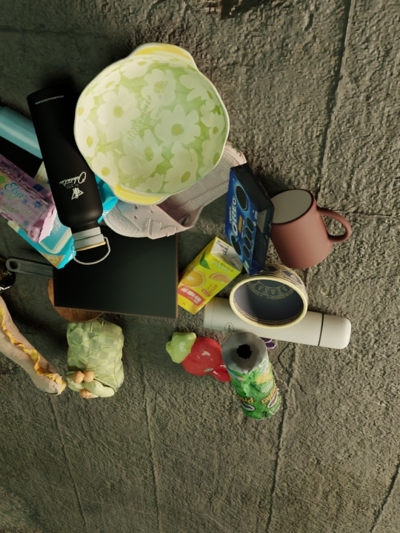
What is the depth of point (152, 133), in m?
0.824
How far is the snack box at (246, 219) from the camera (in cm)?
90.8
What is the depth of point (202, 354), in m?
1.175
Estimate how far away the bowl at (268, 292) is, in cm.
102.1
